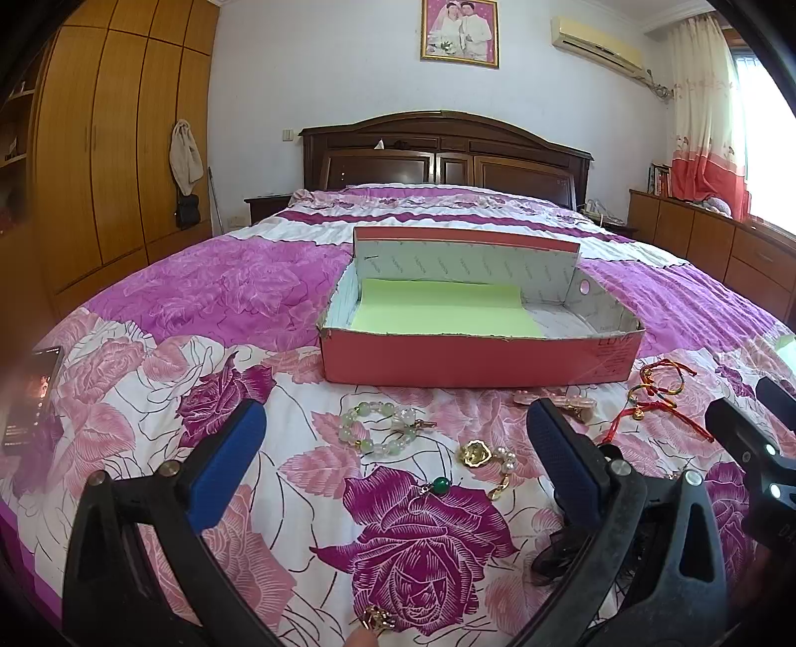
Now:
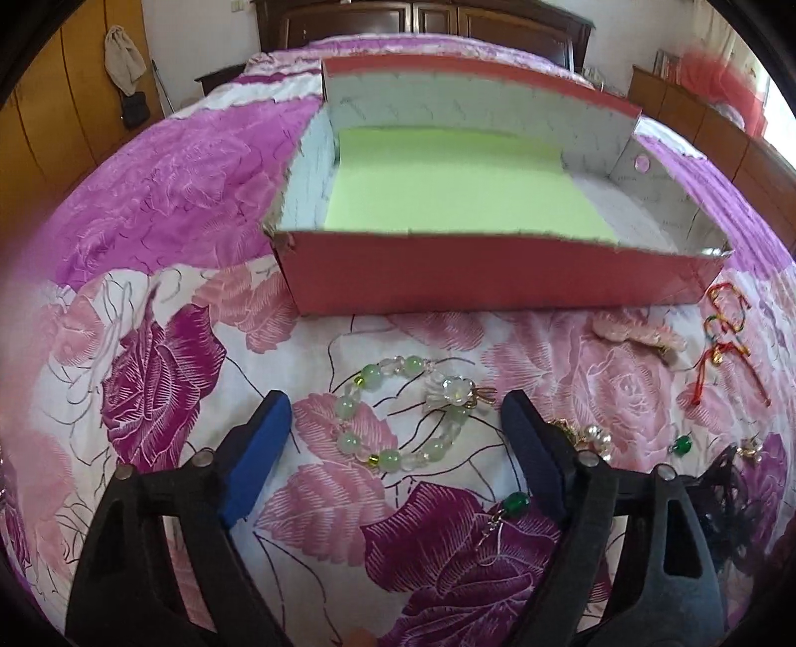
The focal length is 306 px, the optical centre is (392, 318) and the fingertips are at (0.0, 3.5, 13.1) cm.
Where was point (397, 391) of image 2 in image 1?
[377, 420]
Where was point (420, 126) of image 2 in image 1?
[416, 278]
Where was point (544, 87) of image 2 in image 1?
[501, 244]
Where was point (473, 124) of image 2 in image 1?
[453, 276]
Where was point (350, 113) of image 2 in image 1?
[370, 267]
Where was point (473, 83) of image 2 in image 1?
[451, 247]
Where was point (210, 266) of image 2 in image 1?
[272, 350]
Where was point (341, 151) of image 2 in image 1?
[362, 293]
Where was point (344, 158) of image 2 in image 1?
[364, 298]
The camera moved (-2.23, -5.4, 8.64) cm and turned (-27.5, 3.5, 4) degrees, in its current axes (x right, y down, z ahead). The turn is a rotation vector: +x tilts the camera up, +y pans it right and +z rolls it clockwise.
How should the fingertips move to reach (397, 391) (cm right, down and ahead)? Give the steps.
Match in image 1: (377, 420)
Lens distortion: small
With the camera's turn undone = (377, 420) rotated by (27.5, -3.5, -4) degrees = (361, 271)
Disparity in y = 271 - 391 = -120 px
Pixels from centre = 271 - 318 = -47 px
Depth = (focal length × move down - pixels from centre × move ahead) / disparity = (306 × (-5.4) - (-47) × 8.64) / (-120) = (-1652.4 - (-406.08)) / (-120) = -1246.32 / (-120) = 10.4 cm
Right of the camera = (x - centre x) × depth / focal length = (397 - 392) × 10.4 / 306 = 0.2 cm
Down from the camera = (y - centre y) × depth / focal length = (391 - 318) × 10.4 / 306 = 2.5 cm
From the fingertips = (right, down, depth) - fingertips = (0.2, 2.5, 10.4) - (0.0, 3.5, 13.1) = (0.2, -1.0, -2.7) cm
Between the fingers? maybe
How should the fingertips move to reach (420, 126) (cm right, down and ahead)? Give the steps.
Match in image 1: (416, 278)
Lens distortion: too large to triangulate
Depth ≈ 19.9 cm
Right of the camera ≈ 2.1 cm
Down from the camera ≈ -14.6 cm
From the fingertips = (right, down, depth) - fingertips = (2.1, -14.6, 19.9) - (0.0, 3.5, 13.1) = (2.1, -18.1, 6.8) cm
Between the fingers? no
